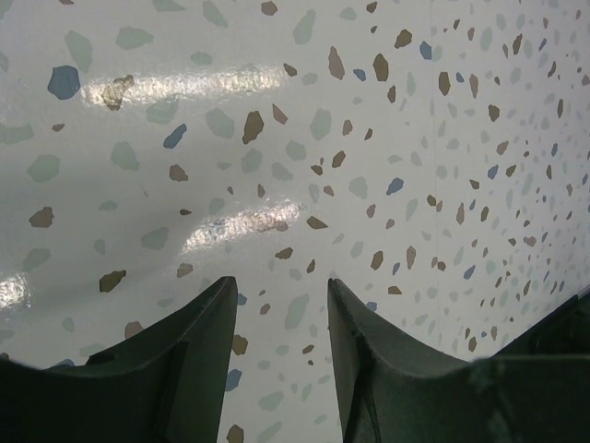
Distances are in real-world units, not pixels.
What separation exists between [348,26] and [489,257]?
0.276 metres

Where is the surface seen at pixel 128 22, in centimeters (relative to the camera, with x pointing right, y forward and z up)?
(-8.4, 17.2, 9.8)

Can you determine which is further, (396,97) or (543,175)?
(543,175)

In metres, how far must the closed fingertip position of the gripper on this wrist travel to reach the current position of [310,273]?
0.111

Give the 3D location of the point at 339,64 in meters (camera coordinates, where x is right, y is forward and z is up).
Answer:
(0.026, 0.239, 0.107)

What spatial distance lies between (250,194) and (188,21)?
98 mm

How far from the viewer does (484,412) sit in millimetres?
33

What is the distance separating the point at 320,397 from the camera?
0.933ft

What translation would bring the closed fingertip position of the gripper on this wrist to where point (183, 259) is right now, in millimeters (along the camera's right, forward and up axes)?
(-60, 60, 4)

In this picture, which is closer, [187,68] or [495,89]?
[187,68]

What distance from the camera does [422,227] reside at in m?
0.313

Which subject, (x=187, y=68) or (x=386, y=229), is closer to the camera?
(x=187, y=68)

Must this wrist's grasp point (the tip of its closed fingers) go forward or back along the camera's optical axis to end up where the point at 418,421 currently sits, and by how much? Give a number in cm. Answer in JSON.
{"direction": "back", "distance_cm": 9.9}

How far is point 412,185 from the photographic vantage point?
0.296m

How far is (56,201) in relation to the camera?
17.0 cm

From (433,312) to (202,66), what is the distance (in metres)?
0.289

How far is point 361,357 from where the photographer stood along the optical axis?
0.073 meters

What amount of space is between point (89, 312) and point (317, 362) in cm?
16.4

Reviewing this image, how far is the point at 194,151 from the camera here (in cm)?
20.0

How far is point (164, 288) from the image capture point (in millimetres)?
205

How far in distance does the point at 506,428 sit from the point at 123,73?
0.659 feet

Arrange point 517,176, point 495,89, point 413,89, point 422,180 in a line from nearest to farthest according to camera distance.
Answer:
1. point 413,89
2. point 422,180
3. point 495,89
4. point 517,176

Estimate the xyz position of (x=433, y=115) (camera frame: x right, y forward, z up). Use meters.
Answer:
(0.109, 0.295, 0.089)

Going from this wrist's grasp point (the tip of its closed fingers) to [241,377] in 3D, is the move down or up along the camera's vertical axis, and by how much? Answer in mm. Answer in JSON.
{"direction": "down", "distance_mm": 79}

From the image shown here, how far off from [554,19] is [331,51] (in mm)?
286

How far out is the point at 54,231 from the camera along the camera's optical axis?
17.2 cm

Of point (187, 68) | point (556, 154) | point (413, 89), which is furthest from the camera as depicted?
point (556, 154)
